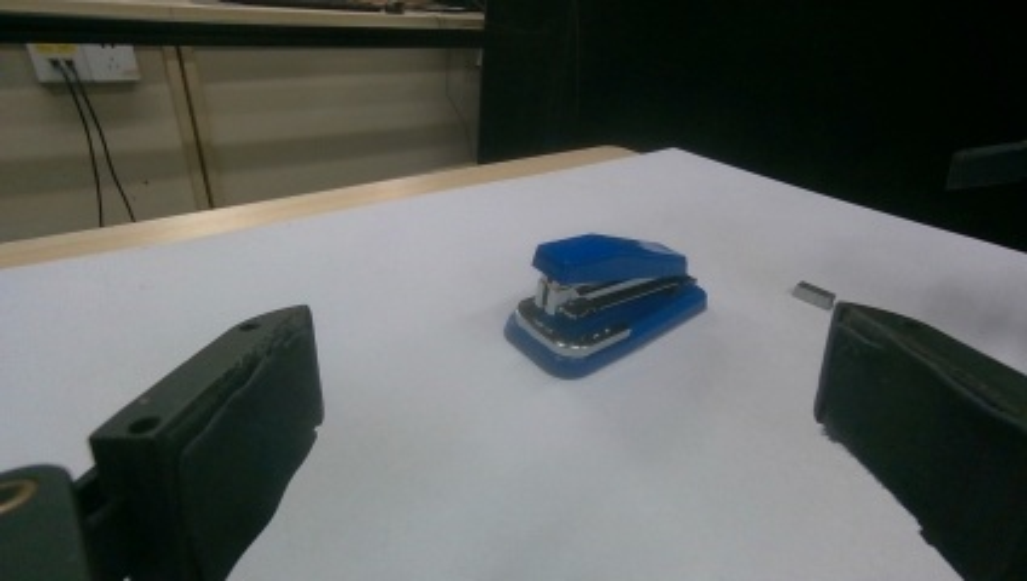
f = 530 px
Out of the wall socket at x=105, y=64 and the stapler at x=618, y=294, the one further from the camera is the wall socket.
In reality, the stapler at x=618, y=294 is 7.0 cm wide.
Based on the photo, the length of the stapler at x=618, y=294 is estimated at 10.6 cm.
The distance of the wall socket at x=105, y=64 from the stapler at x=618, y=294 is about 132.6 cm.
